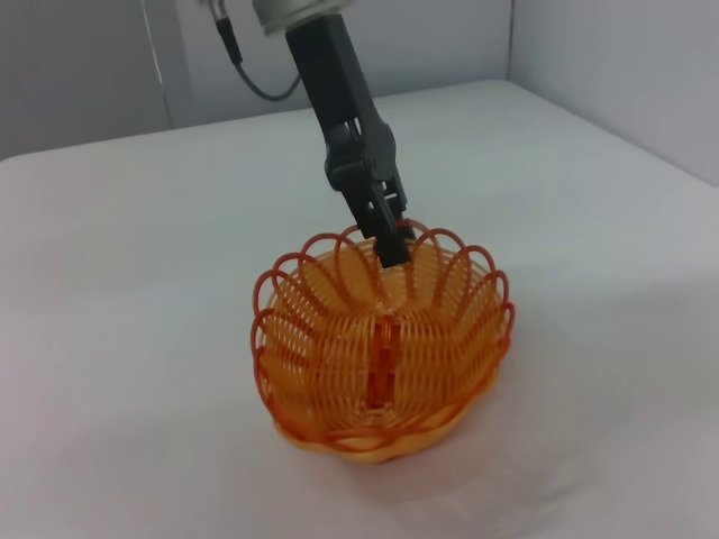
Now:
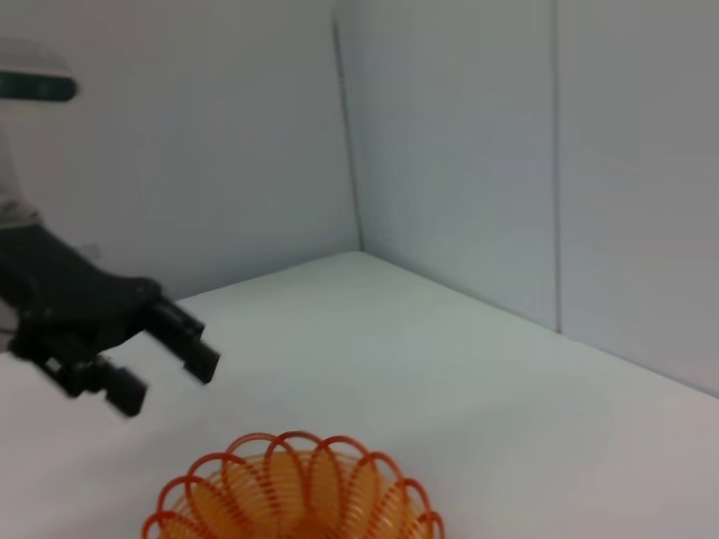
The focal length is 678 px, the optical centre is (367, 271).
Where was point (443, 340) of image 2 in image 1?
[590, 181]
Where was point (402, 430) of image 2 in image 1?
[539, 261]
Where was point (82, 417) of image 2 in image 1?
[224, 201]
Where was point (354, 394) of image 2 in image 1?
[490, 220]
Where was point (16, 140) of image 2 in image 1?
out of view
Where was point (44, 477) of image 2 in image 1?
[190, 249]
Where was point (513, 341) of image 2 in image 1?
[671, 192]
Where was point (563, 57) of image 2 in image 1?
out of view
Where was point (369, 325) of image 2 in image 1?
[510, 156]
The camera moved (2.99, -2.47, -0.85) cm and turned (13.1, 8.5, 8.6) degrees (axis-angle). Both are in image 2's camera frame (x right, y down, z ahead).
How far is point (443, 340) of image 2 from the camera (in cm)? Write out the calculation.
In image 1: (590, 181)
Lens distortion: small
Corrected for the turn = (590, 181) rotated by (-13.1, -8.5, -8.6) degrees = (478, 313)
Parallax in x = 478 - 443 = 35 px
Pixels from centre = 478 - 367 = 111 px
Depth = (focal length · move right - pixels from centre · move ahead) / parallax = (678 · 2.99 - 111 · (-0.85)) / 35 = (2027.22 - (-94.35)) / 35 = 2121.57 / 35 = 60.6 cm
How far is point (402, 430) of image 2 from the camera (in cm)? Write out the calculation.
In image 1: (539, 261)
Lens distortion: small
Corrected for the turn = (539, 261) rotated by (-13.1, -8.5, -8.6) degrees = (446, 398)
Parallax in x = 446 - 402 = 44 px
Pixels from centre = 446 - 367 = 79 px
Depth = (focal length · move right - pixels from centre · move ahead) / parallax = (678 · 2.99 - 79 · (-0.85)) / 44 = (2027.22 - (-67.15)) / 44 = 2094.37 / 44 = 47.6 cm
